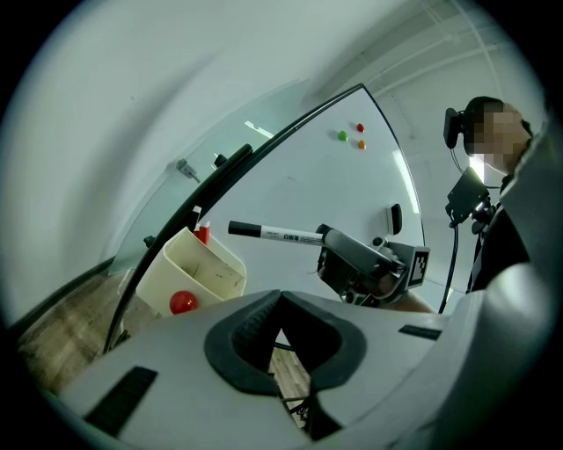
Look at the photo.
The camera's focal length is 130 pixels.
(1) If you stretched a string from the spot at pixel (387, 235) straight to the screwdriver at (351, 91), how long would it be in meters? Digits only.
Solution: not in the image
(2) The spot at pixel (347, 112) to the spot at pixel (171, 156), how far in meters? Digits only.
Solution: 0.767
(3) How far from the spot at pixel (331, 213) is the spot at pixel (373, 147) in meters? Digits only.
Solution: 0.266
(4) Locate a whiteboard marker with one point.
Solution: (280, 233)
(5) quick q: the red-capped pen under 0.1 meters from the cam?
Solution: no
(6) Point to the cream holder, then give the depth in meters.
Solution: (211, 279), 0.169 meters
